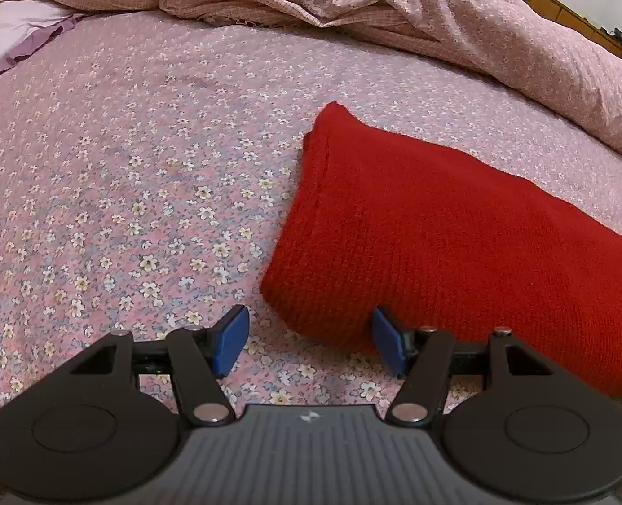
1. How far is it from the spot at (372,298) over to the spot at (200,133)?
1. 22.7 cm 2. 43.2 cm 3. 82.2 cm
1
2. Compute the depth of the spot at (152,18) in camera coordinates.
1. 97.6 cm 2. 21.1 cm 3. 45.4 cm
3
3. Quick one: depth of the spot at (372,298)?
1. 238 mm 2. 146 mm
2
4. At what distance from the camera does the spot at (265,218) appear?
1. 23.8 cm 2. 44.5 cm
1
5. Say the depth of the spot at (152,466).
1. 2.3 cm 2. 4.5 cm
2
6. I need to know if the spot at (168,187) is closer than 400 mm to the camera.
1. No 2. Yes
2
